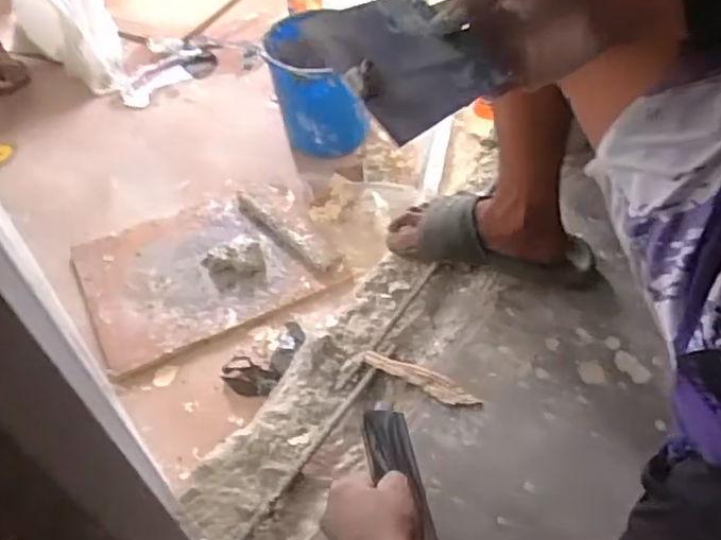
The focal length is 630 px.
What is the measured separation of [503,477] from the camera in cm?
71.5

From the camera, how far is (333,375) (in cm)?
81.2

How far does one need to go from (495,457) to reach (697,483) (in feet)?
0.998

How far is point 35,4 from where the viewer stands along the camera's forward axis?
166.7cm

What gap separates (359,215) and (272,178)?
0.235 metres

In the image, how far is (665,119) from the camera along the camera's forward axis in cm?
50.2

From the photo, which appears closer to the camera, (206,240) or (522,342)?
(522,342)

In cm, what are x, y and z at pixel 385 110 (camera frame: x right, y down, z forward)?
(1.7, -10.9, 43.4)

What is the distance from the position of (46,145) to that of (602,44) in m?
1.389

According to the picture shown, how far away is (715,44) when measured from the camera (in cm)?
46.7

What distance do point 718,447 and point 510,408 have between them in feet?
1.105

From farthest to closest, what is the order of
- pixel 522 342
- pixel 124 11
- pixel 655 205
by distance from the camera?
pixel 124 11, pixel 522 342, pixel 655 205

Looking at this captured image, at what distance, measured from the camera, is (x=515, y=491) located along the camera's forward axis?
704 millimetres

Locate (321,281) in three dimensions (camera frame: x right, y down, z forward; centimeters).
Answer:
(-7.7, 2.3, 123.1)

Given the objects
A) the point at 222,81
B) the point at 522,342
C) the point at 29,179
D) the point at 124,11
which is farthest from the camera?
the point at 124,11

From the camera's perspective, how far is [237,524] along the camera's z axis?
690 millimetres

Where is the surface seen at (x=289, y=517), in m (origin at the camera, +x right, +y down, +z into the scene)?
(-0.079, 0.273, 0.698)

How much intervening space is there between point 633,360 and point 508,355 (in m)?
0.155

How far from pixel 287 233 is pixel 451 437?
0.679 m

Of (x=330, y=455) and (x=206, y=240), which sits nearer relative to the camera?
(x=330, y=455)

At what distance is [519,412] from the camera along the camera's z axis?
2.493ft

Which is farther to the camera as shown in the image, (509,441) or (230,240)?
(230,240)

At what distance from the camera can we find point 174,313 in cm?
120.4
